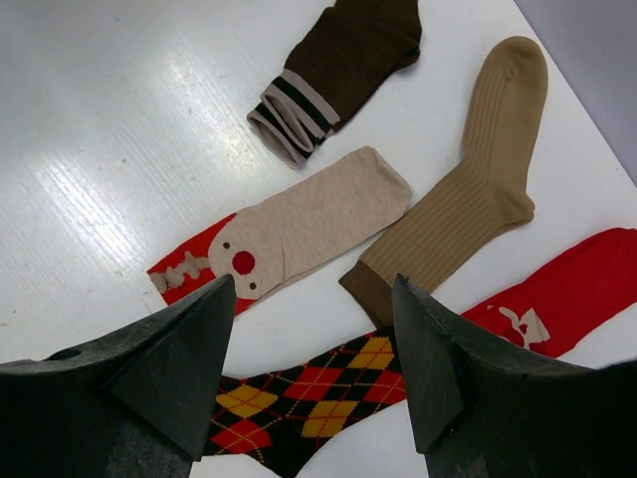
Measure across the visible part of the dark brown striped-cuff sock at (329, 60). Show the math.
Physical size ≈ 8.3 cm
Edge pixels: (306, 35), (366, 100)
Size in pixels = √((366 - 306)² + (100 - 35)²) = 88 px
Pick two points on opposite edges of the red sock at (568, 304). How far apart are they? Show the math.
Physical size ≈ 8.5 cm
Edge pixels: (544, 265), (586, 334)
Size in pixels = √((586 - 544)² + (334 - 265)²) = 81 px
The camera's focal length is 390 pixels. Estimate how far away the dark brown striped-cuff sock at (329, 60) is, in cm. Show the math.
Distance from the camera = focal length · physical size / size in pixels = 390 · 8.3 / 88 = 36.8 cm
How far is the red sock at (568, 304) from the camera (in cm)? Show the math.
Distance from the camera = focal length · physical size / size in pixels = 390 · 8.5 / 81 = 40.9 cm
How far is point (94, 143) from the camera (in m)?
0.354
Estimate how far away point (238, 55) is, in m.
0.370
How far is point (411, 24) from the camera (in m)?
0.381
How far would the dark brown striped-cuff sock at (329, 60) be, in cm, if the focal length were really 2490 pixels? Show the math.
Distance from the camera = focal length · physical size / size in pixels = 2490 · 8.3 / 88 = 234.9 cm
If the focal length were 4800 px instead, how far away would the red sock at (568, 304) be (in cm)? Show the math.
Distance from the camera = focal length · physical size / size in pixels = 4800 · 8.5 / 81 = 503.7 cm
